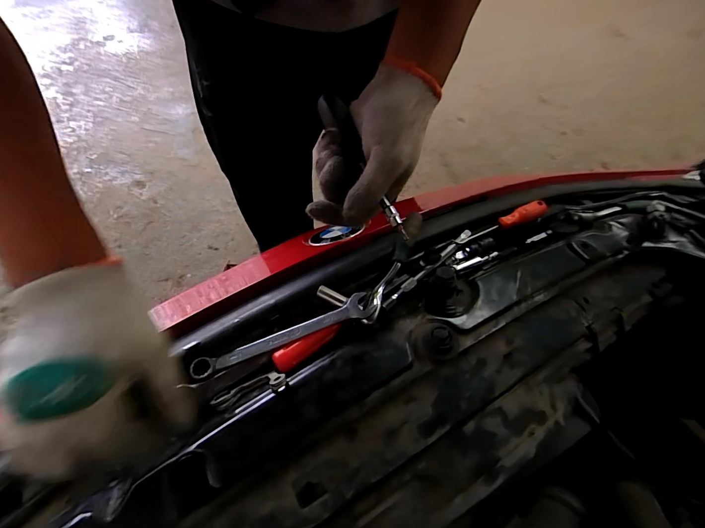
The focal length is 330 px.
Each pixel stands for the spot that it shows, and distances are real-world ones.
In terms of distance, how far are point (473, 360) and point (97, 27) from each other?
280.7 cm

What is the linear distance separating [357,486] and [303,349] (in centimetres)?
12.3

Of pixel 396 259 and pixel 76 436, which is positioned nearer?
pixel 76 436

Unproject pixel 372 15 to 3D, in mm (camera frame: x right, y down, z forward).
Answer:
(27, -329, 435)

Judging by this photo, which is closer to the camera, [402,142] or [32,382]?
[32,382]

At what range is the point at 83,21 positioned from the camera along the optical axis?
2006 millimetres

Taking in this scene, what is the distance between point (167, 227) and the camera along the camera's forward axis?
1.279 m

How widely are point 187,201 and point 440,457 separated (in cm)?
129.5

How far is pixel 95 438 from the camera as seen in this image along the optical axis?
212 mm

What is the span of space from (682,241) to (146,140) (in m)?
1.810

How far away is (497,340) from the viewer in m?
0.350

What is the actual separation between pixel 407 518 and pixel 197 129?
75.66 inches

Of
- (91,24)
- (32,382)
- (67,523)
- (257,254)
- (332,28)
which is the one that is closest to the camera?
(32,382)

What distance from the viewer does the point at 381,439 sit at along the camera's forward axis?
0.958 ft

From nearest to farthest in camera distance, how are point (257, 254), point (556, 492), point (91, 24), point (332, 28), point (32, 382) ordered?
1. point (32, 382)
2. point (332, 28)
3. point (556, 492)
4. point (257, 254)
5. point (91, 24)

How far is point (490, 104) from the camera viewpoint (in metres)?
2.045

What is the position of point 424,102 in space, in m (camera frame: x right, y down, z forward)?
(0.062, -0.141, 0.287)

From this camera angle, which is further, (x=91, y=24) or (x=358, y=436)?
(x=91, y=24)

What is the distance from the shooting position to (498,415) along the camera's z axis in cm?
31.5

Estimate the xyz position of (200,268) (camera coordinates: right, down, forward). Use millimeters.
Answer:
(-560, 17, 1211)

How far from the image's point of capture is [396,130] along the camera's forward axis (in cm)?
27.8

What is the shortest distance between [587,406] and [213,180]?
1.570 metres

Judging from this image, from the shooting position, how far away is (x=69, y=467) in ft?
0.688
